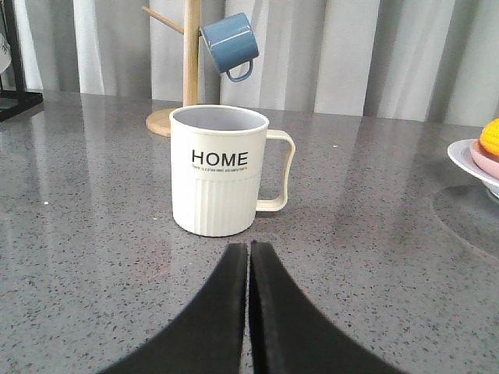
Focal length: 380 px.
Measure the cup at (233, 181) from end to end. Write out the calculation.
Actual size ~ 11.8 cm
Edge pixels: (232, 107), (234, 234)
Apparent size = sqrt((234 - 232)**2 + (234 - 107)**2) = 127 px
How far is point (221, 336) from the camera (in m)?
0.07
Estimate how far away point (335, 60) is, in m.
0.70
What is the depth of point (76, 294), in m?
0.26
